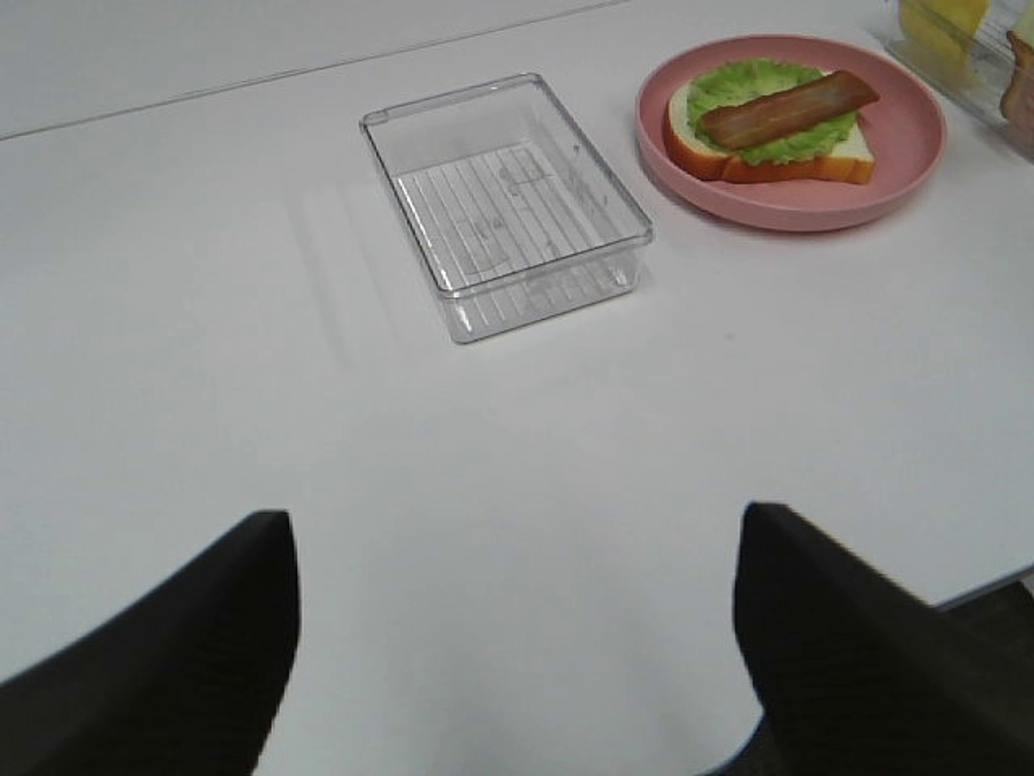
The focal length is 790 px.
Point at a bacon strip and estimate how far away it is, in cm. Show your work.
Pixel: (781, 113)
Opposite edges: (710, 134), (870, 85)
Size in pixels = √((870 − 710)² + (134 − 85)²) = 167 px
Real size ≈ 12.3 cm
Depth = focal length × real size / size in pixels = 790 × 12.3 / 167 = 58.2 cm
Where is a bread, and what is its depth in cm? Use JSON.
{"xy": [849, 162], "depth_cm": 53.9}
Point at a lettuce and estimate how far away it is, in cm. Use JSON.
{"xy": [737, 81], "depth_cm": 58.9}
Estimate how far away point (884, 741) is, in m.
0.079
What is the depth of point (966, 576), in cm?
37.0
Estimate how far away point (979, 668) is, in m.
0.075
